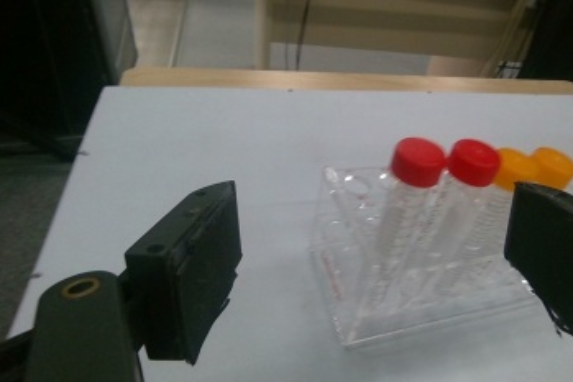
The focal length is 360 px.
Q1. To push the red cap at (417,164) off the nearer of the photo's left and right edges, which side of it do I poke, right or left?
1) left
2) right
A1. 1

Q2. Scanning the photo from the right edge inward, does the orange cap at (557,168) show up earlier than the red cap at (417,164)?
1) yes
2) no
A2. 1

